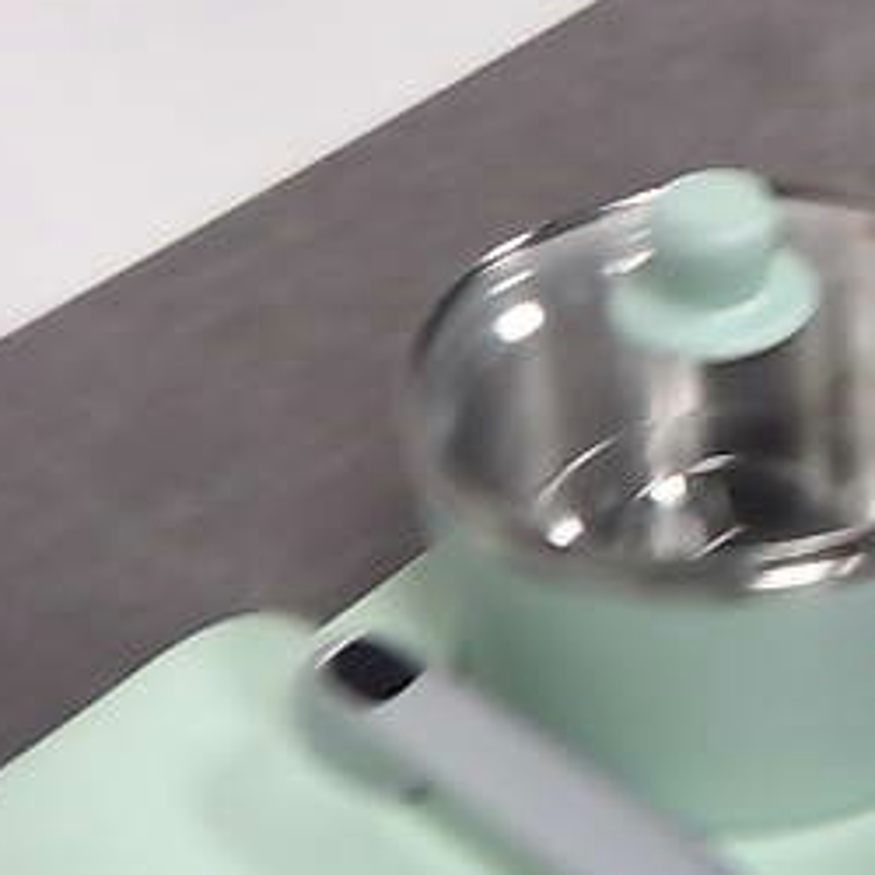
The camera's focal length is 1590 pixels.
To push the lid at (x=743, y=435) off the nearer of the photo's left and right edges, which side of it do I poke, left or right?
Answer: left
Which half of the photo should I crop off to remove the lid, left or right?
Answer: right
